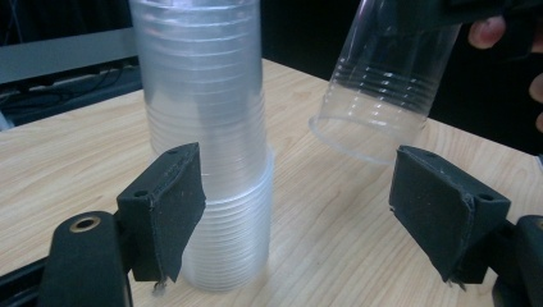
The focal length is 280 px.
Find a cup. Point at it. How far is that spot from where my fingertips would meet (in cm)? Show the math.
Where the fingertips would meet: pixel (295, 172), depth ≈ 11.4 cm
Cup: pixel (368, 120), depth ≈ 14.3 cm
Ahead = object depth − fingertip depth = 14.3 − 11.4 = 2.9 cm
Right of the fingertips ≈ 4.0 cm
Down from the fingertips ≈ -2.4 cm
Straight-line distance = √(ahead² + right² + down²) = √(2.9² + 4.0² + (-2.4)²) = 5.5 cm
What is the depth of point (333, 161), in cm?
31.1
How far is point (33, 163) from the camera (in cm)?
28.9
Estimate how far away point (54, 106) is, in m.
1.544
